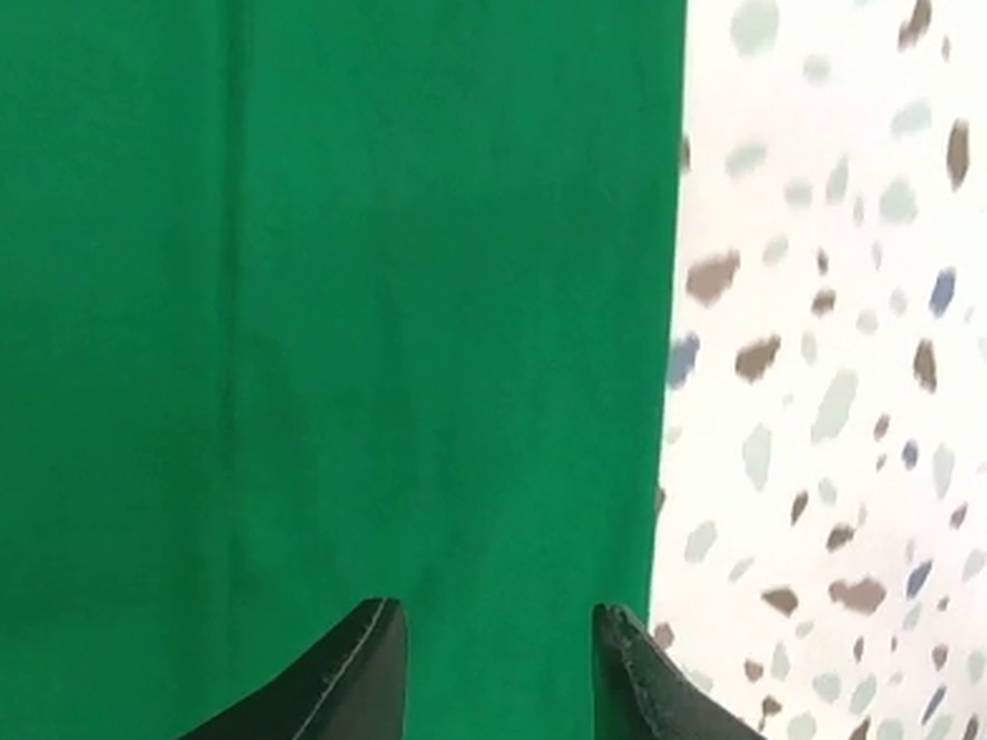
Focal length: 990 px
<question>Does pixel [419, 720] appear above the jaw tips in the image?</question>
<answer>No.</answer>
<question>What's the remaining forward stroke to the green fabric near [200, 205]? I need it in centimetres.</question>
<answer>Estimated 8.4 centimetres.</answer>
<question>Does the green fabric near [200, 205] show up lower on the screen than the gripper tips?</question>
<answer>No.</answer>
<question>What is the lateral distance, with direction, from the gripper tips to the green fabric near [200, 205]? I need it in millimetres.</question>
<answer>Best guess: 60 millimetres to the left.</answer>
